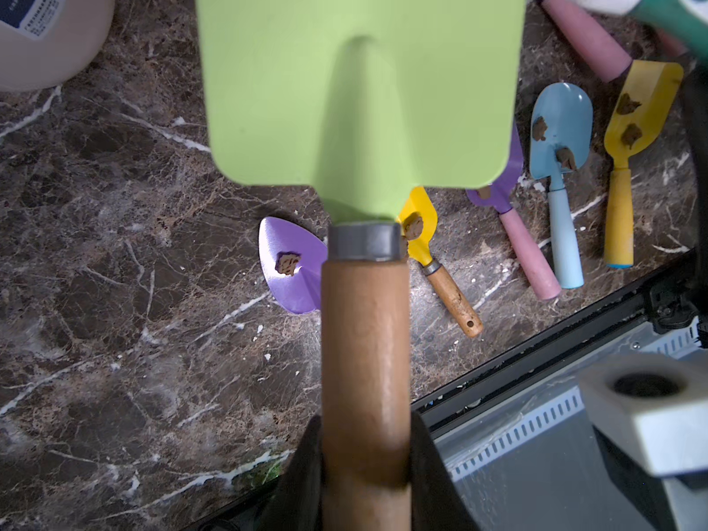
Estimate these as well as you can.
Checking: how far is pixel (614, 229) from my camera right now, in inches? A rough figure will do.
Estimated at 13 in.
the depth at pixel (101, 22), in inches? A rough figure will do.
Around 9 in.
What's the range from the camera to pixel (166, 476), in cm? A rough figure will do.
33 cm.
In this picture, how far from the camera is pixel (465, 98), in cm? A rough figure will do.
Maybe 7 cm.
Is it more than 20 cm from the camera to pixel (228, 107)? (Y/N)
N
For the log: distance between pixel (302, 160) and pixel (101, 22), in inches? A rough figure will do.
Around 10 in, point to point.
